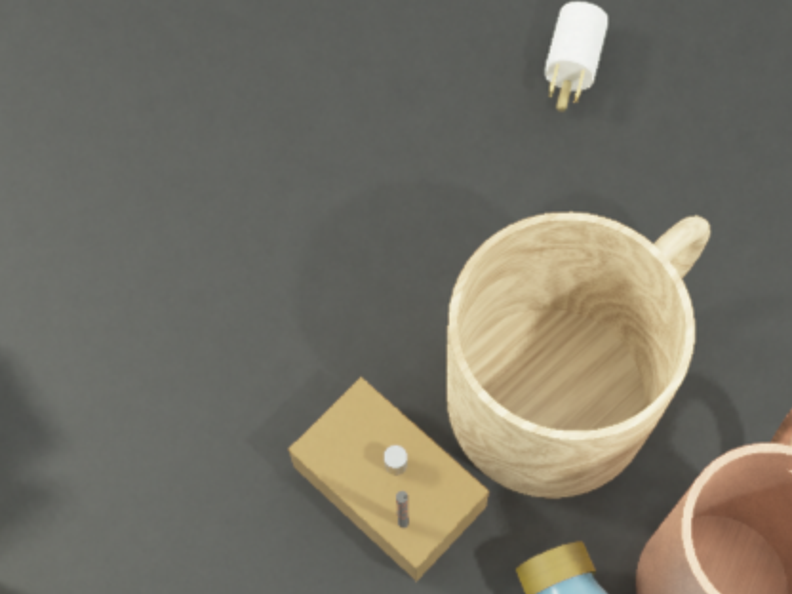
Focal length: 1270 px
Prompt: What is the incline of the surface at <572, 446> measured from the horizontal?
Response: 88 degrees

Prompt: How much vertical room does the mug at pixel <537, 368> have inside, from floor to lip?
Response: 0.089m

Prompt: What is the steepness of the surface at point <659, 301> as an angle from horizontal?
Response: 90 degrees

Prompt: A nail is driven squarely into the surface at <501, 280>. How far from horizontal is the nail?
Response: 1 degree

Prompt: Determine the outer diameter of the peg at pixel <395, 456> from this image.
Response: 0.009m

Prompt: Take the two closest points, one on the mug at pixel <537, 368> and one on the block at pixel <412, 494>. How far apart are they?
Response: 0.010m

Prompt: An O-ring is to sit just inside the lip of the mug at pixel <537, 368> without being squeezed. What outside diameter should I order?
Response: 0.088m

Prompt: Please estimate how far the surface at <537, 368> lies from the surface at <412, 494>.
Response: 0.090m

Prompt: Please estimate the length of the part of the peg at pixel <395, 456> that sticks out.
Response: 0.013m

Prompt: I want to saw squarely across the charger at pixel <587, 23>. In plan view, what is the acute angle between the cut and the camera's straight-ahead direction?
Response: 75 degrees

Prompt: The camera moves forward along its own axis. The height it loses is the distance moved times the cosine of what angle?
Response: 23 degrees

